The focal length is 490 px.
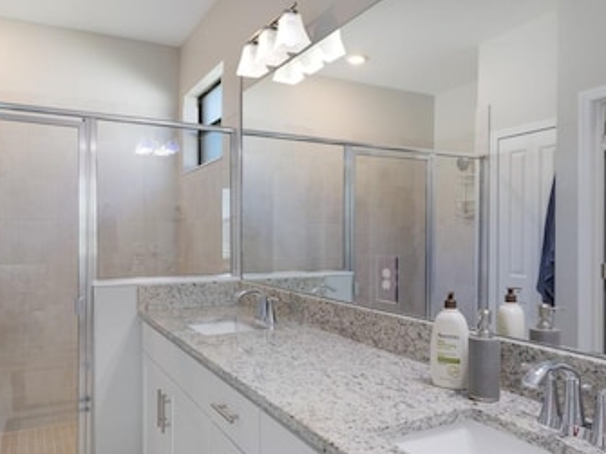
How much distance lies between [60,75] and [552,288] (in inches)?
123

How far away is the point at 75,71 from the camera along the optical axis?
3174mm

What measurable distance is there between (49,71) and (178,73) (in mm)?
834

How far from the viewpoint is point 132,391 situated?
230cm

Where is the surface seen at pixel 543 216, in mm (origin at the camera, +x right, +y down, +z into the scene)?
(574, -24, 1174)

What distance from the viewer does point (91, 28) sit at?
3171 millimetres

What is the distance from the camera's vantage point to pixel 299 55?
6.78 feet

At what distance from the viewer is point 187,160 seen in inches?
114

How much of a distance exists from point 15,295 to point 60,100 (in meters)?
1.33

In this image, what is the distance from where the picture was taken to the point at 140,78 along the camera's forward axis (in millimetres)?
3390

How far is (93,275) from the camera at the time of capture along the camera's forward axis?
230 centimetres

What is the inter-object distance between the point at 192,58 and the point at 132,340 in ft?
6.31

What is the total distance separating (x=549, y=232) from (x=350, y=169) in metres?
0.91

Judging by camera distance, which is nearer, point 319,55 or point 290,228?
point 319,55

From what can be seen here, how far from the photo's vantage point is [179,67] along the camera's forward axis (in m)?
3.49

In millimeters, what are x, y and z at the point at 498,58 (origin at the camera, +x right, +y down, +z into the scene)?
(506, -436, 1284)

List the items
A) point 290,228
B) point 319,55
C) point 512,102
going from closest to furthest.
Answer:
1. point 512,102
2. point 319,55
3. point 290,228

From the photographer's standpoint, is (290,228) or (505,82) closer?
(505,82)

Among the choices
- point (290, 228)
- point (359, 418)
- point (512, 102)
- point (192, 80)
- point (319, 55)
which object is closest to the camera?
point (359, 418)

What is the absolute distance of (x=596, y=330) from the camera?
102cm

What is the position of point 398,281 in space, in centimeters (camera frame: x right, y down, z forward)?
(32, 18, 163)

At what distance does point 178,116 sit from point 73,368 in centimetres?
187

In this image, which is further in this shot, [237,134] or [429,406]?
[237,134]
